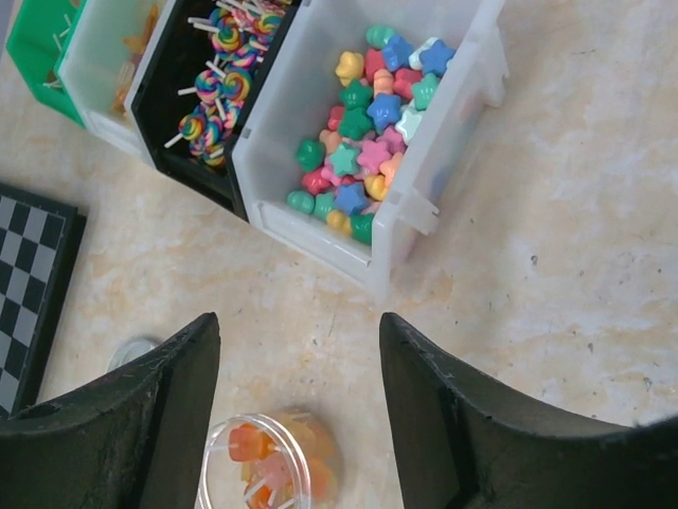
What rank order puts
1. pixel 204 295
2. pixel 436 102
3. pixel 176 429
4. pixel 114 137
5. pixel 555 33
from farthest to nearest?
pixel 114 137 → pixel 204 295 → pixel 555 33 → pixel 436 102 → pixel 176 429

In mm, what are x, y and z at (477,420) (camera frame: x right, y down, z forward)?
(21, 25, 69)

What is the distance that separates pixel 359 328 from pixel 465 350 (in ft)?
0.239

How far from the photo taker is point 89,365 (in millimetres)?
445

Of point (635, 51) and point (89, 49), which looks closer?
point (635, 51)

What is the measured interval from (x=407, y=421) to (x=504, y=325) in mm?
190

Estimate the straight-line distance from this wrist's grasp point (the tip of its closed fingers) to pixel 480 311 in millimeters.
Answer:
172

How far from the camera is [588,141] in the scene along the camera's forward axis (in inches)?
10.87

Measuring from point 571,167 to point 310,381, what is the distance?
0.220 m

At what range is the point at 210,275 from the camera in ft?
1.282

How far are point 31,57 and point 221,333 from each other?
0.380m

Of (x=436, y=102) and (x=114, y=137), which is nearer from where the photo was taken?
(x=436, y=102)

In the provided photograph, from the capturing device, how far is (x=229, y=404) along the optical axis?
1.187ft

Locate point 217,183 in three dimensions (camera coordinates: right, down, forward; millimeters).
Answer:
(-95, -55, 353)

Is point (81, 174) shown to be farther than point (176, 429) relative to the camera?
Yes

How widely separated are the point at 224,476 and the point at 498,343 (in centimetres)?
23.5

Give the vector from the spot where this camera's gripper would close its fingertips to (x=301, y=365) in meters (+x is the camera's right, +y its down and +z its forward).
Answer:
(-0.015, 0.061, 0.190)

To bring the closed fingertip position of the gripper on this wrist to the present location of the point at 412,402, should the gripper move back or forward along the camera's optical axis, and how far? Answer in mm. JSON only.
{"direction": "back", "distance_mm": 44}

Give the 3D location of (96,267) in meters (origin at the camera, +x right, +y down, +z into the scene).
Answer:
(-0.252, 0.014, 0.461)

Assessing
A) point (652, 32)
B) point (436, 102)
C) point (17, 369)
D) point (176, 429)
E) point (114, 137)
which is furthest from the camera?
point (17, 369)

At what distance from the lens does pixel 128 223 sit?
0.450 meters

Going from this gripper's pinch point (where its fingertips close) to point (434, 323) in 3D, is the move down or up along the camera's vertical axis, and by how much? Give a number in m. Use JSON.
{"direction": "down", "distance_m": 0.023}

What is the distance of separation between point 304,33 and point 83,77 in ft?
0.832

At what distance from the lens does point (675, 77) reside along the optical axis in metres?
0.261

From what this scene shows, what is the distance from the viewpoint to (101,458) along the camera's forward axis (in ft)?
0.198

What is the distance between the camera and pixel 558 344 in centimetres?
26.7

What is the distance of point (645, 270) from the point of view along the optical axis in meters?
0.254
